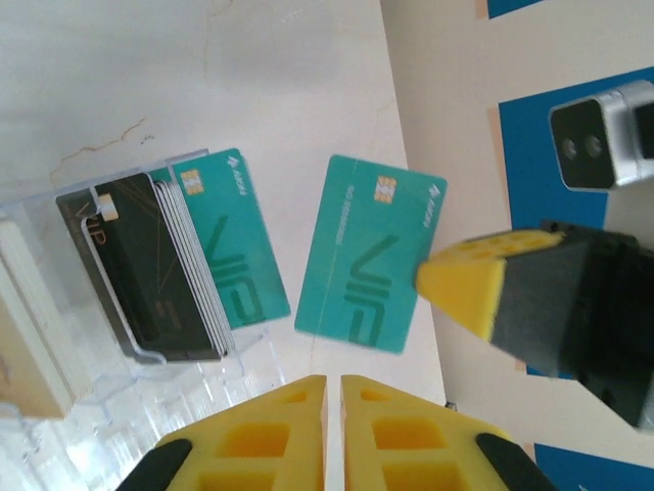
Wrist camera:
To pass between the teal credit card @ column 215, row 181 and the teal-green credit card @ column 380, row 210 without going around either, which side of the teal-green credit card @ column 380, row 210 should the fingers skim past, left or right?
left
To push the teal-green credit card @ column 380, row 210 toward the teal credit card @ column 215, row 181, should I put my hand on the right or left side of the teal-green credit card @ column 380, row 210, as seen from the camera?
right
